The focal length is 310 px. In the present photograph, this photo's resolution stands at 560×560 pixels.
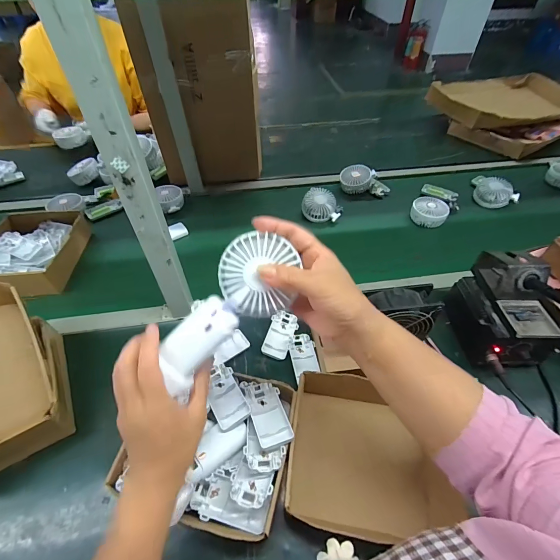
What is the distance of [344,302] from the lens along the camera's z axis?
301 millimetres

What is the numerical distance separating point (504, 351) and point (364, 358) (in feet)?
1.153

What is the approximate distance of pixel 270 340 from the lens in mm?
571

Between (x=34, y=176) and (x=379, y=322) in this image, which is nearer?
(x=379, y=322)

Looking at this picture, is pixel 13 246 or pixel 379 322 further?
pixel 13 246

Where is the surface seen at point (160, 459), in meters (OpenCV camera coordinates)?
(-0.112, 0.168, 0.291)

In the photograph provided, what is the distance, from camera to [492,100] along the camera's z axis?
1.252 meters

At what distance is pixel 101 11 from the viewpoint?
3.366 ft

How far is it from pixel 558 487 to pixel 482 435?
0.188 ft

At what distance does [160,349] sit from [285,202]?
71.6 cm

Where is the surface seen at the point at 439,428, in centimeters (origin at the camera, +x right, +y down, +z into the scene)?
(16.0, 15.0, 31.3)

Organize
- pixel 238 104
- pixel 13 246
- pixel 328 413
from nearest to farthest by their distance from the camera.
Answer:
1. pixel 328 413
2. pixel 13 246
3. pixel 238 104

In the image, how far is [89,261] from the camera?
0.727m

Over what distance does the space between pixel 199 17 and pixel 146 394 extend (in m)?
0.752

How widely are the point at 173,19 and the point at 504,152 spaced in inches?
40.42

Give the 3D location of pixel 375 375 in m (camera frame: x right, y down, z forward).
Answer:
(0.101, 0.100, 0.328)

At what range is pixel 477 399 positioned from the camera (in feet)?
0.976

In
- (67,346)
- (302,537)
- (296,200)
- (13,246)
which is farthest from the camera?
(296,200)

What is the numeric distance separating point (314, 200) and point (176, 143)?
15.08 inches

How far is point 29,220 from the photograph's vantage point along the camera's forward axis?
760 mm

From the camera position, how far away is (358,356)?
1.072 feet

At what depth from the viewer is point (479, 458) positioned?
0.963 feet

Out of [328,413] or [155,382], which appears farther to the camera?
[328,413]
